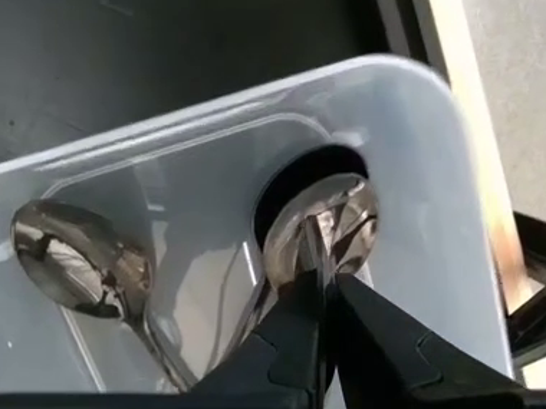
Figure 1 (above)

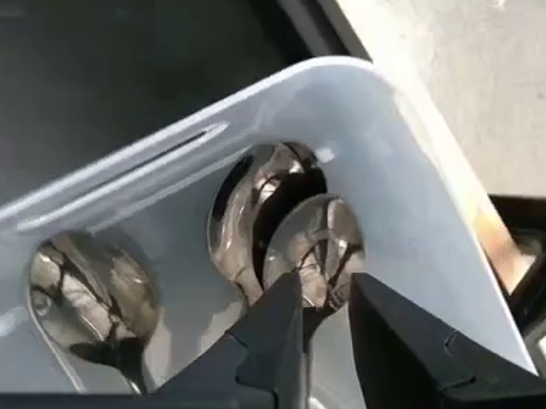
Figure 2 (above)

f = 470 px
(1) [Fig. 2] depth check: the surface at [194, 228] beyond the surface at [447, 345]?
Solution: Yes.
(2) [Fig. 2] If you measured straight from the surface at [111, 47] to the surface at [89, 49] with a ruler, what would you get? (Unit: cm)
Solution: 0.8 centimetres.
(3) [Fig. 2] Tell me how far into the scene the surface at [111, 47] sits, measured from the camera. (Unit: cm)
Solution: 18.7 centimetres.
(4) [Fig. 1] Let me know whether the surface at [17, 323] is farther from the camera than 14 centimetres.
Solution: Yes.
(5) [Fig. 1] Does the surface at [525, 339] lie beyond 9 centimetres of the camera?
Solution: Yes.
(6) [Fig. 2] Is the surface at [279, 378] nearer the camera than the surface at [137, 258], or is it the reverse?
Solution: The surface at [279, 378].
